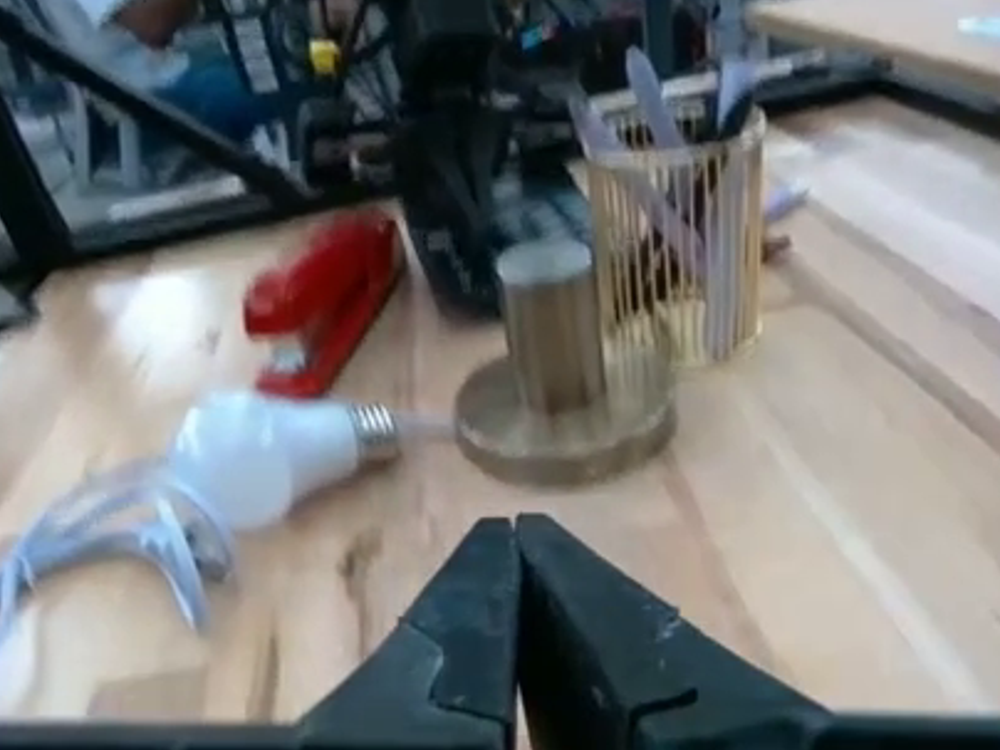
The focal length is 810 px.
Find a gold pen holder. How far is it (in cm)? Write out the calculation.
Pixel: (676, 196)
Edge pixels: (592, 236), (763, 236)
Apparent size = 763 - 592 = 171 px
Actual size ≈ 7.6 cm
Distance = focal length * actual size / apparent size = 810 * 7.6 / 171 = 36.0 cm
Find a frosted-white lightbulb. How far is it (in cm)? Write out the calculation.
Pixel: (263, 449)
Edge pixels: (251, 391), (312, 491)
Apparent size = sqrt((312 - 251)^2 + (491 - 391)^2) = 117 px
Actual size ≈ 4.8 cm
Distance = focal length * actual size / apparent size = 810 * 4.8 / 117 = 33.2 cm
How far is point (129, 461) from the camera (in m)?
0.41
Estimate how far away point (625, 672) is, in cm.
6.6
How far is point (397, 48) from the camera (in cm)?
48.2
